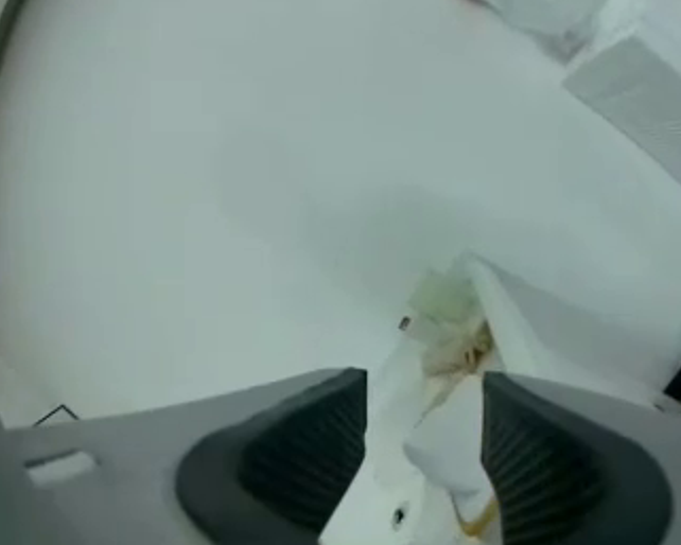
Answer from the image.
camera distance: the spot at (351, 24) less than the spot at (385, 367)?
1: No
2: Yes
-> 2
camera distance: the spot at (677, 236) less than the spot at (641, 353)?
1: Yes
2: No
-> 1
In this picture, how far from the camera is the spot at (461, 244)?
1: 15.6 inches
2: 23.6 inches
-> 2
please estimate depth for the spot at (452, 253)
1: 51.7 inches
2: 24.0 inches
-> 2
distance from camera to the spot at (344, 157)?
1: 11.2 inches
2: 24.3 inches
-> 2
